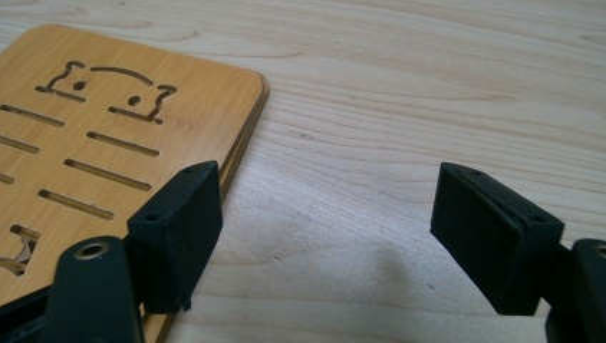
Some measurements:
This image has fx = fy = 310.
**Give me the range from the camera to the surface at column 520, row 81. (in inches)**
6.5

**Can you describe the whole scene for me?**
A light wood-grain surface fills most of the view, with a tan wooden board with rounded corners lying on the left. The board has slots and a simple animal-like face cut into it. Two dark gripper fingers reach in from the lower left and lower right.

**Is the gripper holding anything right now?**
No, nothing between its fingers

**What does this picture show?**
It shows a robot gripper's two dark fingers spread open over a pale wood-grain surface, with a slotted wooden board on the left.

